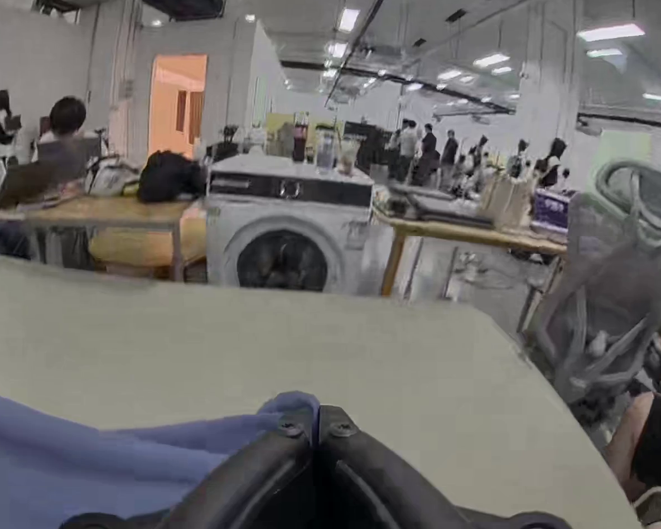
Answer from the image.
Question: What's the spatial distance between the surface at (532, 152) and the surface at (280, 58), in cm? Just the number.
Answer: 576.8

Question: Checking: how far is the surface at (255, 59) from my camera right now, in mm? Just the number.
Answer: 5028

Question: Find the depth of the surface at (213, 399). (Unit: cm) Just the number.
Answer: 47.6

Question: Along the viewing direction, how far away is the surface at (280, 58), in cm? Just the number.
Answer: 635.7

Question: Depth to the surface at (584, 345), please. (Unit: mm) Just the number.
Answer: 781

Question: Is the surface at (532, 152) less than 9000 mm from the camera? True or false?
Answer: True.

